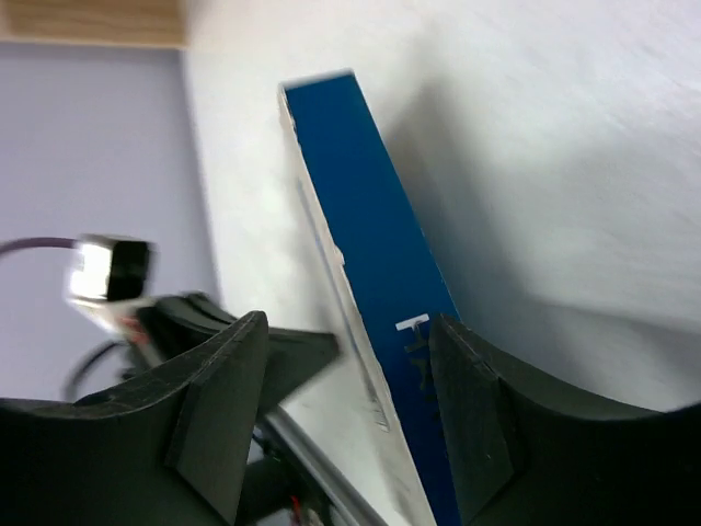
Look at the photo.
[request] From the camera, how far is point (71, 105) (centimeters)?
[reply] 60.0 cm from the camera.
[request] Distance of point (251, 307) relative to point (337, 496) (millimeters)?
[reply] Just about 234 mm.
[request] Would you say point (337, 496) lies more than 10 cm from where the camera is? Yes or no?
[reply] Yes.
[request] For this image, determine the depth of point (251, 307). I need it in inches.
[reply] I'd estimate 20.3 in.
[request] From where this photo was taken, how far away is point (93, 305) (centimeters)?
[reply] Close to 27.1 cm.
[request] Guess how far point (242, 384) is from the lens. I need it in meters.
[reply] I'd say 0.117 m.
